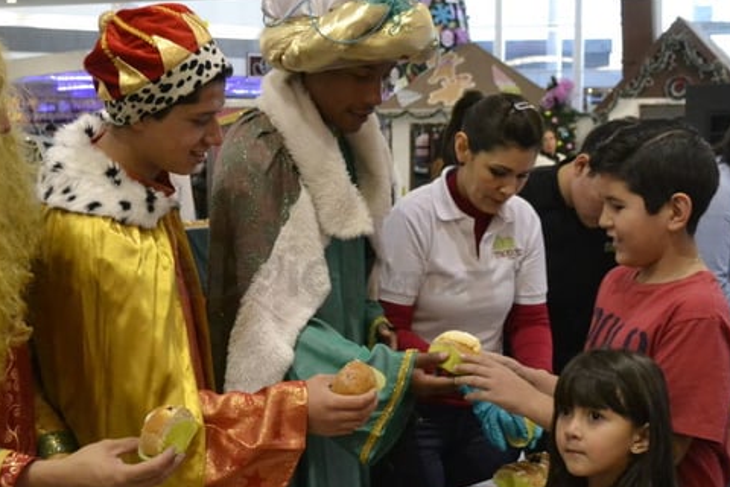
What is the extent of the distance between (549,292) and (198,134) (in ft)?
5.33

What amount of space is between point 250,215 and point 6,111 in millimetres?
521

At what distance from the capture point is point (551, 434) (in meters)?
2.09

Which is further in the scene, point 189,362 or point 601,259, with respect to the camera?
point 601,259

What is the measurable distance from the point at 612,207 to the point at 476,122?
0.72 metres

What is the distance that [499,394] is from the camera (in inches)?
87.6

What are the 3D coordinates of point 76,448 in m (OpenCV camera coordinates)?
(-0.50, 0.35, 2.03)

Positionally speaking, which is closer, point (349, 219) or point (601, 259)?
point (349, 219)

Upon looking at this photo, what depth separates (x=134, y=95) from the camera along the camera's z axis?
77.7 inches

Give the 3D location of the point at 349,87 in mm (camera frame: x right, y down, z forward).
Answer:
(-32, -308, 2347)

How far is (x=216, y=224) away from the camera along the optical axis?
232 centimetres

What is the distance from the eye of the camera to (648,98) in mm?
10005

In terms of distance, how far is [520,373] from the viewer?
7.72ft

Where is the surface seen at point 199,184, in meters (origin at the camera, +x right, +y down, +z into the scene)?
(-1.32, -0.47, 9.42)

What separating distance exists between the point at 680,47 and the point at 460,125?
6759mm

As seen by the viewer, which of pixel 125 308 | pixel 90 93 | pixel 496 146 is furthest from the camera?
pixel 90 93

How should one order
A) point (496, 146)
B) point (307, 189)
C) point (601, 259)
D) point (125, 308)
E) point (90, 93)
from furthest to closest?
1. point (90, 93)
2. point (601, 259)
3. point (496, 146)
4. point (307, 189)
5. point (125, 308)

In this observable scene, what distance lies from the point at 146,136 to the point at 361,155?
633 mm

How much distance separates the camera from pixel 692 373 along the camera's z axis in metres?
2.05

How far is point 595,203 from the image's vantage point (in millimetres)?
3257

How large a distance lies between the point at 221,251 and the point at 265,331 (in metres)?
0.22

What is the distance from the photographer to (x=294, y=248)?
2219 mm

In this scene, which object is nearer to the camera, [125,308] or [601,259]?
[125,308]
